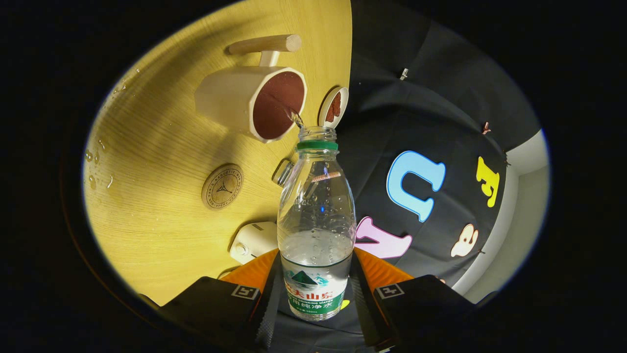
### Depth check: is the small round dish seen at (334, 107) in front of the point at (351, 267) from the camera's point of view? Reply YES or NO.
NO

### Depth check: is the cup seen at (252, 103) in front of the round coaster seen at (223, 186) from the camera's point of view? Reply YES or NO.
YES

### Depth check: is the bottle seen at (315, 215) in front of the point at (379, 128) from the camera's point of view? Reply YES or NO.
YES

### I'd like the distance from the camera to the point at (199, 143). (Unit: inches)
6.1 in

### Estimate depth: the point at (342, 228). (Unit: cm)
10.0 cm

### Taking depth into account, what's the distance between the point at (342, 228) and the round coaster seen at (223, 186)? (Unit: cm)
22.5 cm

